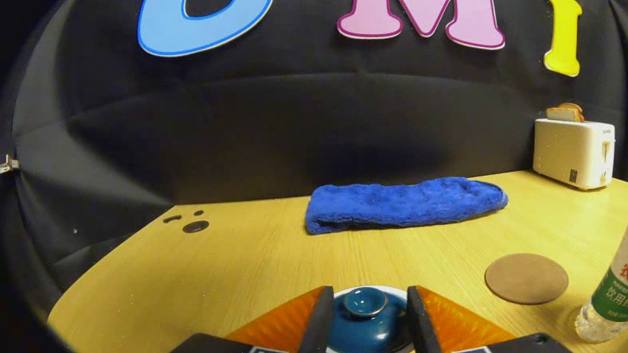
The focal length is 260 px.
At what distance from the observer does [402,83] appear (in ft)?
1.37

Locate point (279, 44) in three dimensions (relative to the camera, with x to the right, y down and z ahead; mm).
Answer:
(-70, -250, 385)

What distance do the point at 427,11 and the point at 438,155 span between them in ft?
1.10

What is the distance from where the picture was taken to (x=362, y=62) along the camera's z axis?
400mm

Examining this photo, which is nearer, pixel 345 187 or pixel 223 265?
pixel 223 265

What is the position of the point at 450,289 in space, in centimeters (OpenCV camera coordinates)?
(13.1, 13.3, 21.0)

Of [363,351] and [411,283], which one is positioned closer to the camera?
[363,351]

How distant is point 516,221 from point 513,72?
369 mm

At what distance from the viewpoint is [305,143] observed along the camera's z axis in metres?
0.48

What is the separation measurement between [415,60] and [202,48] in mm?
379

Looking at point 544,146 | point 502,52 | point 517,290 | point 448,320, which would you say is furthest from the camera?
point 544,146

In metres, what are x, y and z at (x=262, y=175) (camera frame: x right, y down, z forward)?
(-0.107, -0.003, 0.522)

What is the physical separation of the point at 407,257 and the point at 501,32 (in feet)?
1.75

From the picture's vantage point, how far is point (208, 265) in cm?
32.0

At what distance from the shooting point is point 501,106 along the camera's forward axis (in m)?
0.43

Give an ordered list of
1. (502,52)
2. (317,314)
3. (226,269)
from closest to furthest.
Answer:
(317,314)
(226,269)
(502,52)

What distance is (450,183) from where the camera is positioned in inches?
17.48

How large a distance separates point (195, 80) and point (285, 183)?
11.60 inches

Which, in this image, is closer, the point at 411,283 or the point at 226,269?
the point at 411,283

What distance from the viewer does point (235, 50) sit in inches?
15.09

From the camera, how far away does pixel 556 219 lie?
0.27 metres

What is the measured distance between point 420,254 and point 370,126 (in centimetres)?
27.7

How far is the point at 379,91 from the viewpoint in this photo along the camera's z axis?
16.80 inches
